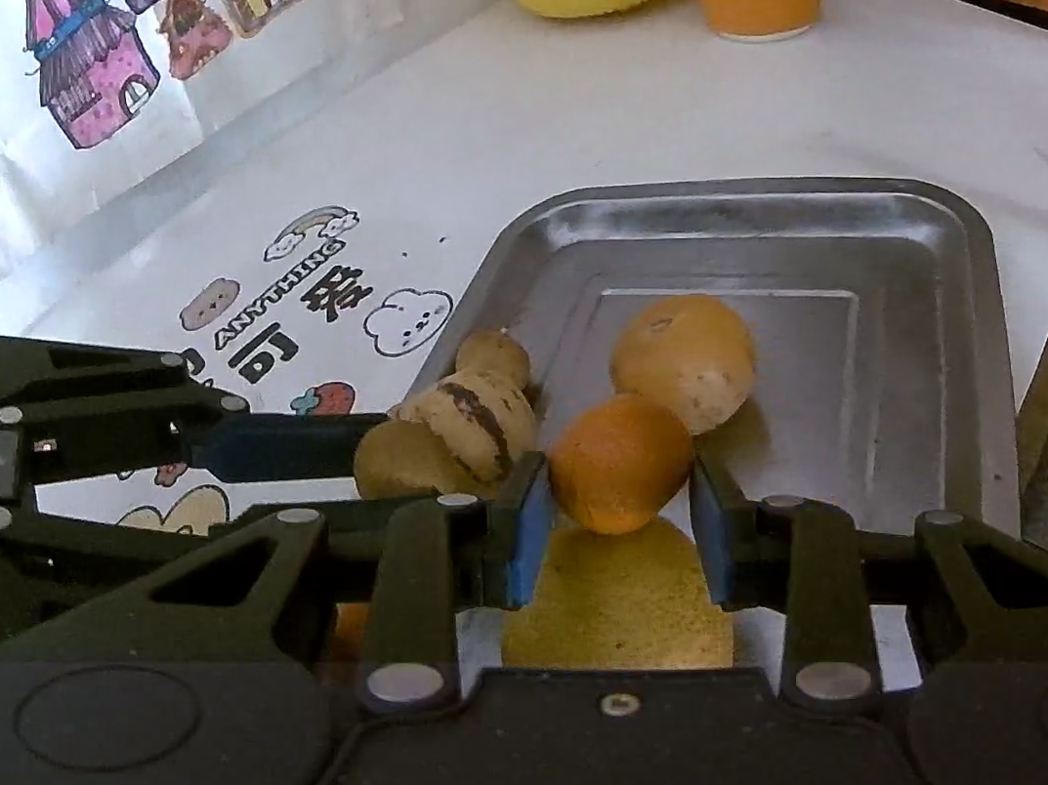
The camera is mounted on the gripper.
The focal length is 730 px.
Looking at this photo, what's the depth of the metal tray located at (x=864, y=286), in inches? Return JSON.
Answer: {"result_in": 10.6}
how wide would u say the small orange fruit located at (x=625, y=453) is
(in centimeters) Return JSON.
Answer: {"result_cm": 3.0}
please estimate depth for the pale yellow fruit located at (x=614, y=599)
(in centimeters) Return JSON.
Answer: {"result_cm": 15.0}
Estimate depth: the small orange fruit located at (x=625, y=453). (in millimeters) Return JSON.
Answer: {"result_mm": 140}
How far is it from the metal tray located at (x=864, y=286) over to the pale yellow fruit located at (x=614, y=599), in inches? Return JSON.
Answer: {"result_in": 6.6}
